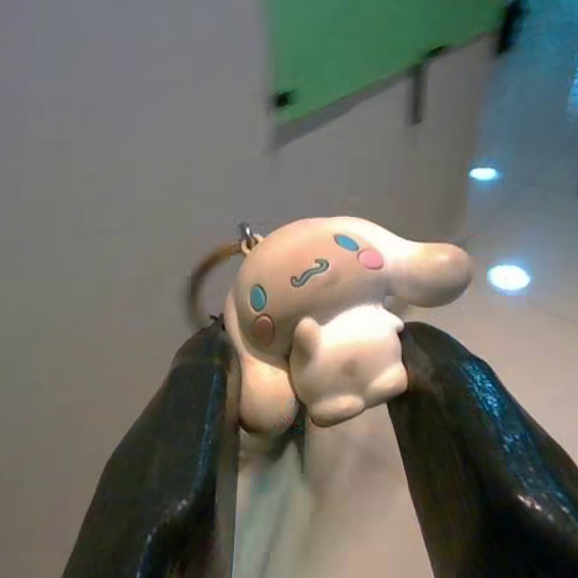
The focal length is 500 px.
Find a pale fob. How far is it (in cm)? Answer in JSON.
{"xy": [312, 329], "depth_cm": 9.0}
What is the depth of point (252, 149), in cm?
61.1
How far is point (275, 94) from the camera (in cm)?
60.5
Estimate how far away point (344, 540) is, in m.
0.786
